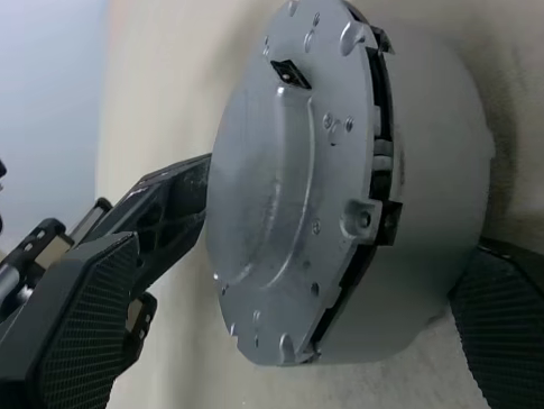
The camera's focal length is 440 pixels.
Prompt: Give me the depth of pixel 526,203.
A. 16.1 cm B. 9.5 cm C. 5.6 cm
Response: B

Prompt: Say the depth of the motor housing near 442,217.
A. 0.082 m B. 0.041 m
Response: A

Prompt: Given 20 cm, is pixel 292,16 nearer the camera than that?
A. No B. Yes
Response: B

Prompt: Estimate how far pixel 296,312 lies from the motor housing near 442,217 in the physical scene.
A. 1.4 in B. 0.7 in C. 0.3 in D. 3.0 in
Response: A

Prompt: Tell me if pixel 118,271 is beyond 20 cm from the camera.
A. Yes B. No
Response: B

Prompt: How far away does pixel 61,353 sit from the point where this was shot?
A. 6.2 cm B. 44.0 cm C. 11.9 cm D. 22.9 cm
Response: A

